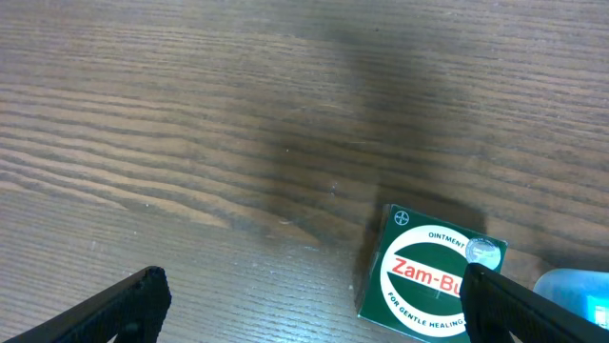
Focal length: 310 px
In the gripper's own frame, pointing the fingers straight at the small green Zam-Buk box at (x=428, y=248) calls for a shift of 6.6 cm to the right and 3.6 cm down.
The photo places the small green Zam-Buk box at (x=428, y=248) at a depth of 16.4 cm.
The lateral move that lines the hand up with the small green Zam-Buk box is 6.6 cm to the right.
